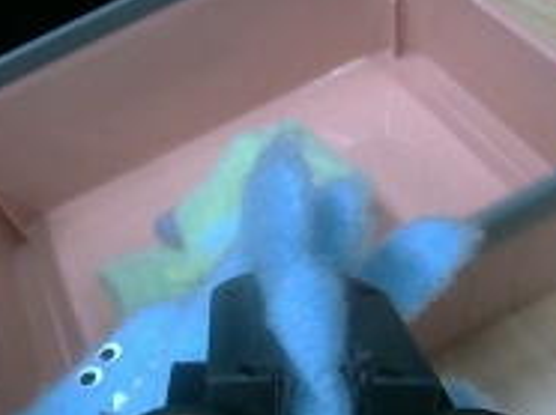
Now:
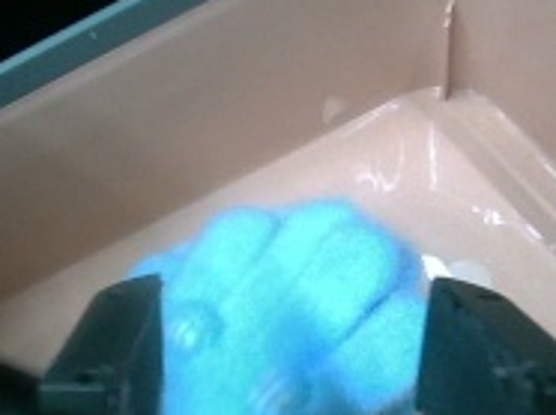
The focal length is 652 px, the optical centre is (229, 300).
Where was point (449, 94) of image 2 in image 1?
[399, 54]
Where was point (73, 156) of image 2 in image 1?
[132, 87]
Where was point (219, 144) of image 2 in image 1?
[233, 86]
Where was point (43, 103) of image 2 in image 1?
[116, 44]
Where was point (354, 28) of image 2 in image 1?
[328, 3]
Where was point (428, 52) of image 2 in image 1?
[382, 24]
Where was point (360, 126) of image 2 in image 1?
[334, 79]
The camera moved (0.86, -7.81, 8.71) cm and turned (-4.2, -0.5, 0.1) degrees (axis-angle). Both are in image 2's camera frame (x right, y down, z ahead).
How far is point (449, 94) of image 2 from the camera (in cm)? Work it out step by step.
Match in image 1: (399, 54)
Lens distortion: small
Corrected for the turn = (399, 54) rotated by (4.2, 0.5, -0.1) degrees = (410, -3)
Disparity in y = -3 - 94 = -97 px
Pixels from centre = -3 - 300 = -303 px
Depth = (focal length * move down - pixels from centre * move ahead) / disparity = (652 * (-7.81) - (-303) * 8.71) / (-97) = (-5092.12 - (-2639.13)) / (-97) = -2452.99 / (-97) = 25.3 cm
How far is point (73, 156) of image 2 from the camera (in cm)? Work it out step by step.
Match in image 1: (132, 87)
Lens distortion: small
Corrected for the turn = (132, 87) rotated by (4.2, 0.5, -0.1) degrees = (135, 33)
Disparity in y = 33 - 156 = -123 px
Pixels from centre = 33 - 300 = -267 px
Depth = (focal length * move down - pixels from centre * move ahead) / disparity = (652 * (-7.81) - (-267) * 8.71) / (-123) = (-5092.12 - (-2325.57)) / (-123) = -2766.55 / (-123) = 22.5 cm
